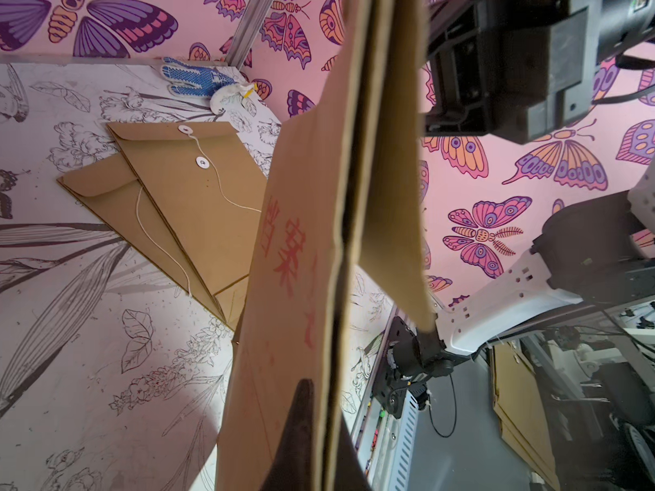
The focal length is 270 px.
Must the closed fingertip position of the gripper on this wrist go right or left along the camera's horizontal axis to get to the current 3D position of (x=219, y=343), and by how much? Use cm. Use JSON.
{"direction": "left", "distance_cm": 14.4}

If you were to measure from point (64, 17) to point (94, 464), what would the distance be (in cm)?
56.6

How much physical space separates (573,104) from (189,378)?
40.6 cm

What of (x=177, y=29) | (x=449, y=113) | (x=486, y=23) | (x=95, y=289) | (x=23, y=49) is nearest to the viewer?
(x=486, y=23)

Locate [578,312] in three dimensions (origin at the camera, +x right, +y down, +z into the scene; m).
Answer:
(0.335, 0.084, 0.383)

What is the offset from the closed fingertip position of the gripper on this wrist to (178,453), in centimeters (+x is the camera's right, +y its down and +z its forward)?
(-15.6, 16.0, 19.7)

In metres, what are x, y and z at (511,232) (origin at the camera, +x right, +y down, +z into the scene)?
(0.438, -0.029, 0.674)

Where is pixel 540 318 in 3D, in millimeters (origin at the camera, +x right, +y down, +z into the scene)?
(328, 104, 439)

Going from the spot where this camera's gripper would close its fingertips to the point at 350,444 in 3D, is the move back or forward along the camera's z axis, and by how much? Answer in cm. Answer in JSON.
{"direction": "back", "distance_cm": 2.9}

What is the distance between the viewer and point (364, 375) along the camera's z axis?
0.514 meters

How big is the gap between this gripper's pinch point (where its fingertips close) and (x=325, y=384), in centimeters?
3.3

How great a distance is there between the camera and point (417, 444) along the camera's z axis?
520mm

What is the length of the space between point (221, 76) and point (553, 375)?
1.540m

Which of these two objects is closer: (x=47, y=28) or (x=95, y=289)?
(x=95, y=289)

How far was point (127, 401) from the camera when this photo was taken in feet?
0.931

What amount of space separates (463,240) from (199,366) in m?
0.662

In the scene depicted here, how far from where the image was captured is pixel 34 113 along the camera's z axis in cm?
34.8

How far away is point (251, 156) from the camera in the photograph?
60.1 centimetres

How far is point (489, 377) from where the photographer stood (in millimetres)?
817

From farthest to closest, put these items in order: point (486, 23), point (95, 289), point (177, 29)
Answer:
point (177, 29), point (95, 289), point (486, 23)

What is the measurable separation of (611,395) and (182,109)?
6.080 feet

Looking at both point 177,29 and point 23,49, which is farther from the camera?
point 177,29

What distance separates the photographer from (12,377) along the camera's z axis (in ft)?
0.785

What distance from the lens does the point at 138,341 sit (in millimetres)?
314

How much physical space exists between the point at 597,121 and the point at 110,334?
2.746 ft

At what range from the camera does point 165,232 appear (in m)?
0.390
